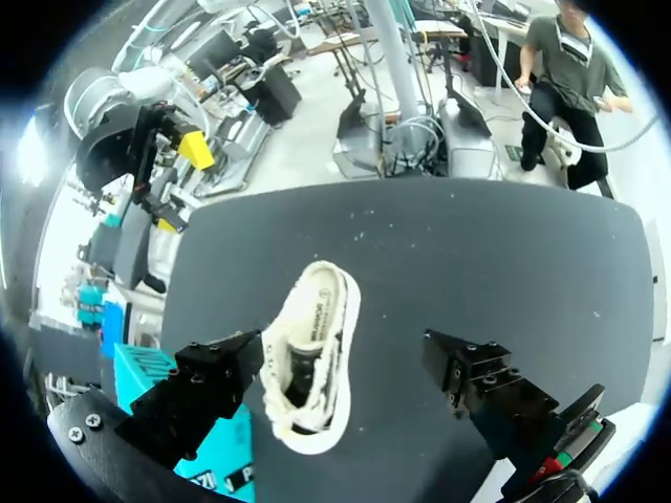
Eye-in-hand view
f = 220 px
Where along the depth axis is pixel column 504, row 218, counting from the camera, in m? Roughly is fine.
Maybe 0.25 m.
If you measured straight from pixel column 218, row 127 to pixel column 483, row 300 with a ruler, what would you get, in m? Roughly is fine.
My estimate is 2.08 m.
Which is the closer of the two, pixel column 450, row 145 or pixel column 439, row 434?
Pixel column 439, row 434 is closer.
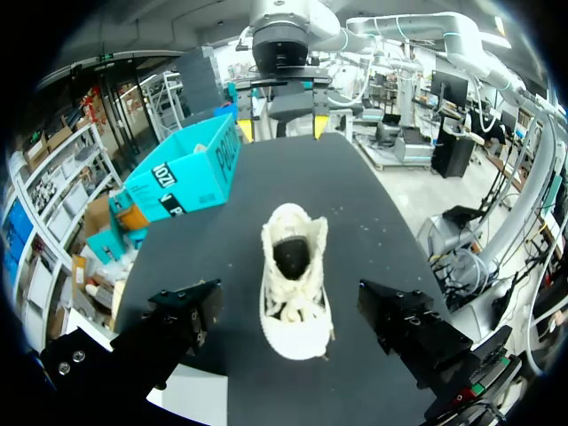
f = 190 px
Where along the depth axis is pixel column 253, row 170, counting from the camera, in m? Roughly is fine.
Maybe 0.58 m.
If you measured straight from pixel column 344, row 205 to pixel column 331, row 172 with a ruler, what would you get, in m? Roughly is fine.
My estimate is 0.14 m.
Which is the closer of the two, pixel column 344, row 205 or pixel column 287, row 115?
Pixel column 344, row 205 is closer.
